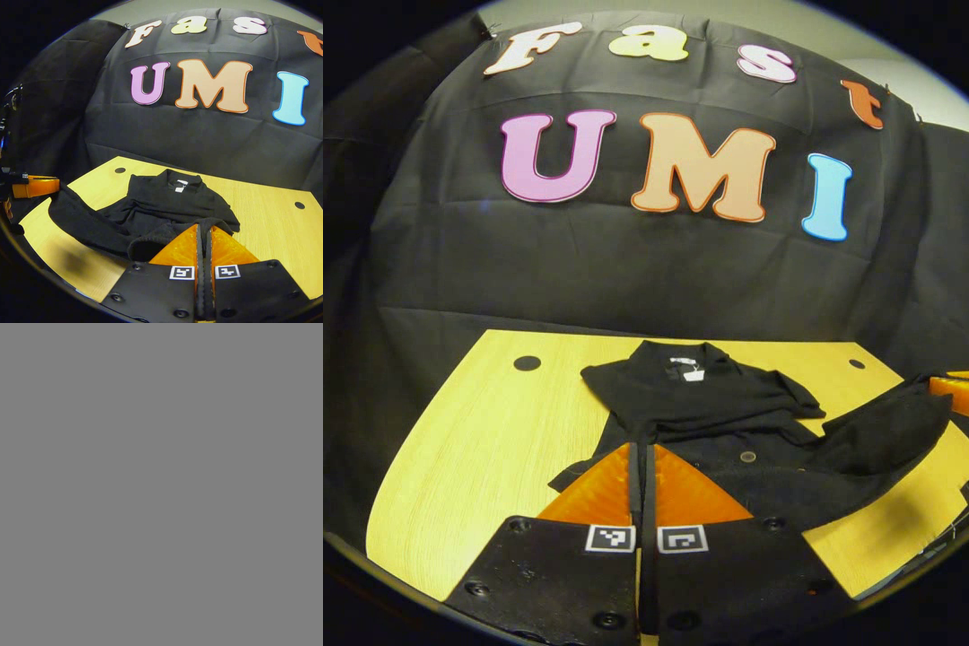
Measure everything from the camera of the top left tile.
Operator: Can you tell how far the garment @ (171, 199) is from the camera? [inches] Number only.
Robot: 17.0
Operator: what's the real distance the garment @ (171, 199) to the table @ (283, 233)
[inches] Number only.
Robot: 14.4
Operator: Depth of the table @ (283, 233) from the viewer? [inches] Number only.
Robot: 10.4
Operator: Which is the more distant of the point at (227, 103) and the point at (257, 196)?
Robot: point at (227, 103)
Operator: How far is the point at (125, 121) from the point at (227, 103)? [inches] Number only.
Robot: 24.4
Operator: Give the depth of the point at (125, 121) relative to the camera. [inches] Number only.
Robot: 35.7
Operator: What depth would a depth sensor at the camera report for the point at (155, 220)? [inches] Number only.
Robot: 14.4
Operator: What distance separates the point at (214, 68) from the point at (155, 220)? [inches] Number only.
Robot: 29.3
